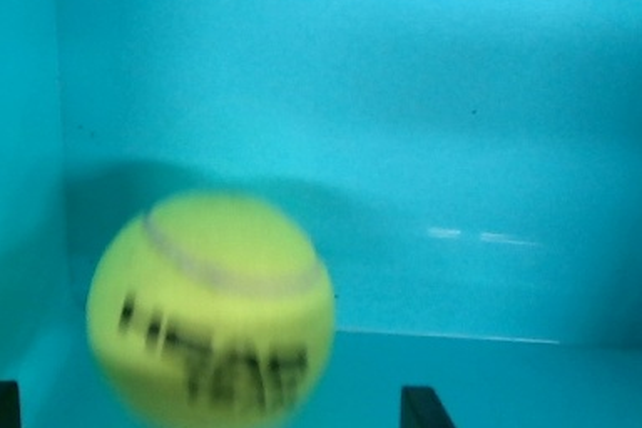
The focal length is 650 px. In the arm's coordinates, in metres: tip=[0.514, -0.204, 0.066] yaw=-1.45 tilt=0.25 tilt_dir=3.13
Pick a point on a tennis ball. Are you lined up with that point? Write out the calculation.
Tennis ball: at (211, 311)
Going straight down, the gripper lands at: (216, 390)
Offset right in the image ≈ -0.001 m
Offset up in the image ≈ 0.019 m
Image right, in the arm's axes = (cos(yaw), sin(yaw)) = (cos(-1.45), sin(-1.45)) = (0.121, -0.993)
Image up, in the arm's axes = (-sin(yaw), cos(yaw)) = (0.993, 0.121)
Move = offset right × image right + offset up × image up = -0.001 × (0.121, -0.993) + 0.019 × (0.993, 0.121) = (0.019, 0.003) m
Goal = tip + move = (0.514, -0.204) + (0.019, 0.003) = (0.533, -0.201) m
Distance to move = √(0.019² + 0.003²) = 0.019 m
Lined up (within 0.02 m)? 0.019 < 0.02, so yes
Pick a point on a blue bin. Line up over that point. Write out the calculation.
Blue bin: at (457, 10)
Going straight down, the gripper lands at: (216, 390)
Offset right in the image ≈ 0.070 m
Offset up in the image ≈ 0.088 m
Image right, in the arm's axes = (cos(yaw), sin(yaw)) = (cos(-1.45), sin(-1.45)) = (0.121, -0.993)
Image up, in the arm's axes = (-sin(yaw), cos(yaw)) = (0.993, 0.121)
Move = offset right × image right + offset up × image up = 0.070 × (0.121, -0.993) + 0.088 × (0.993, 0.121) = (0.096, -0.059) m
Goal = tip + move = (0.514, -0.204) + (0.096, -0.059) = (0.610, -0.263) m
Distance to move = √(0.096² + (-0.059)²) = 0.113 m
Already lined up (within 0.02 m)? 0.113 ≥ 0.02, so no
